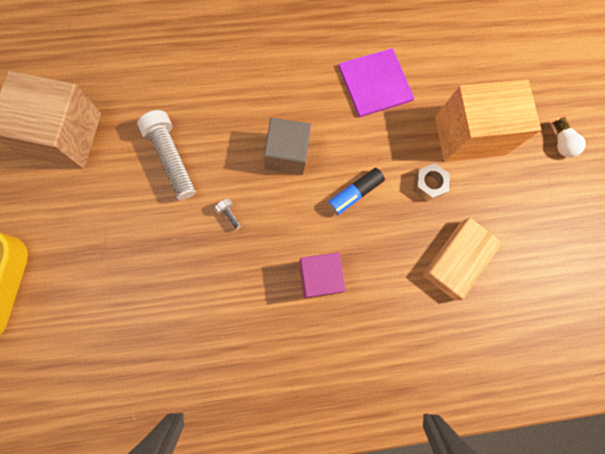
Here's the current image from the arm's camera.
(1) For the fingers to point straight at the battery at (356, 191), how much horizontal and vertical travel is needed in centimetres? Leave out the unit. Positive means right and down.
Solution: [4.3, -3.2]
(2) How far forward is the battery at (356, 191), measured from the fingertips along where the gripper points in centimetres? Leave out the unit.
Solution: 24.7
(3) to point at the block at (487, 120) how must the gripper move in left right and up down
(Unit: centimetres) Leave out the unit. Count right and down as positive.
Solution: [13.8, -8.7]
